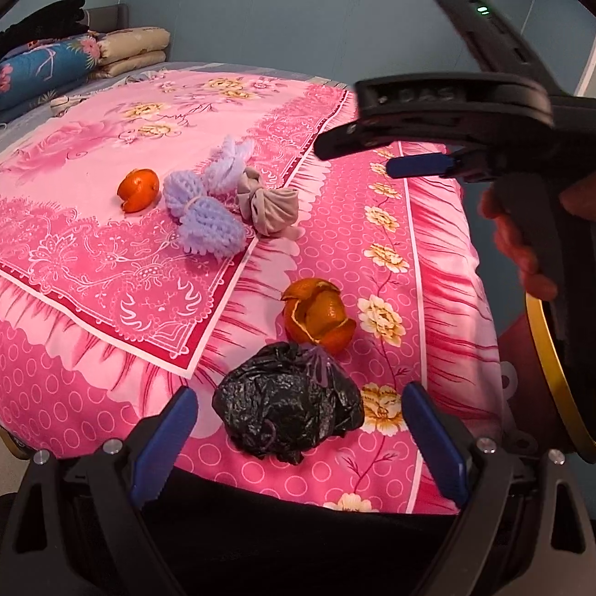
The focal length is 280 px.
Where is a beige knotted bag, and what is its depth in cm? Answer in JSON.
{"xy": [269, 206], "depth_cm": 26.3}
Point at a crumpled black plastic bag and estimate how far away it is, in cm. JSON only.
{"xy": [288, 408], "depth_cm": 13.2}
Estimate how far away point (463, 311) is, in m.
0.283
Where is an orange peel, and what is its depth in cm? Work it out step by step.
Pixel: (320, 317)
Edge pixels: (282, 300), (356, 327)
Size in the image = √((356 − 282)² + (327 − 300)²) = 79 px
Physical size ≈ 5.9 cm
Distance from the camera = focal length × physical size / size in the image = 280 × 5.9 / 79 = 20.9 cm
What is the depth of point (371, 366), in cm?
21.8
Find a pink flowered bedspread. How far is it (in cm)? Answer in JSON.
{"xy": [70, 239], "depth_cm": 22.6}
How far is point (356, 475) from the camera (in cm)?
17.0
